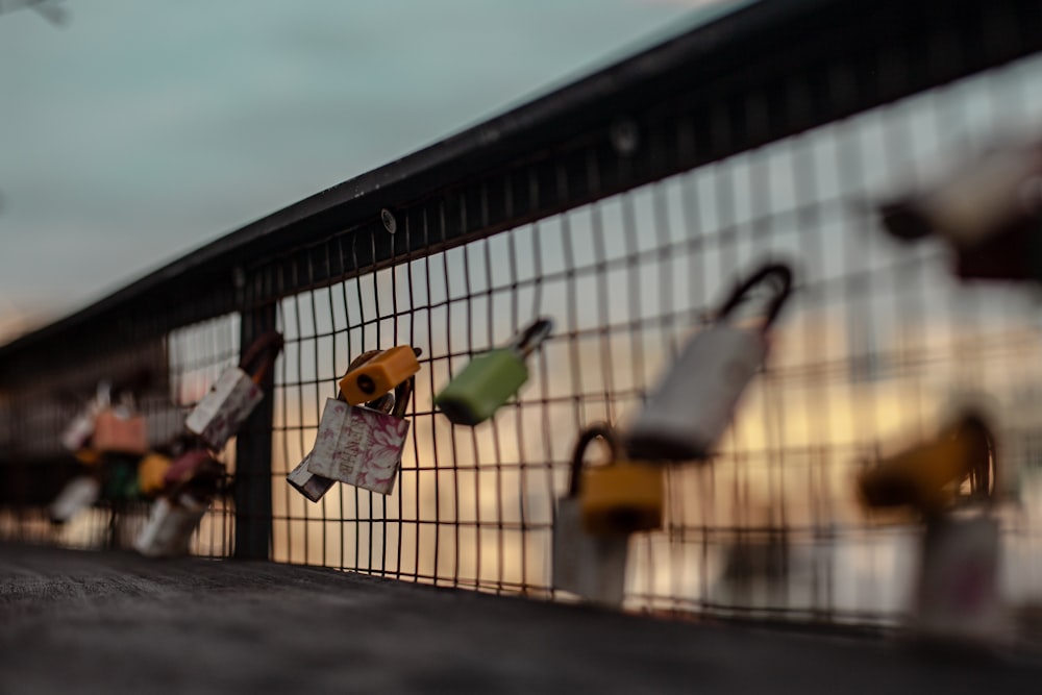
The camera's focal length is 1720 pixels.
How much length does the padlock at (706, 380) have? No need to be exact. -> 8cm.
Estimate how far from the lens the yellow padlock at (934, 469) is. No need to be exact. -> 55cm.
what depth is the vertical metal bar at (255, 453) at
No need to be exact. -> 102cm.
